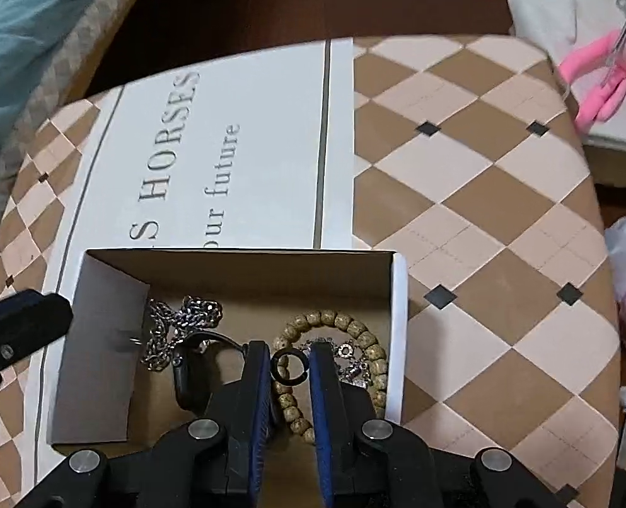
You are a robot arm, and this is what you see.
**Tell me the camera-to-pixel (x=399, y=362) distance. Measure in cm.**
14.3 centimetres.

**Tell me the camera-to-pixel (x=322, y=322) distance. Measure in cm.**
22.1 centimetres.

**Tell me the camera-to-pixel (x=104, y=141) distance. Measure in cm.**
33.6 centimetres.

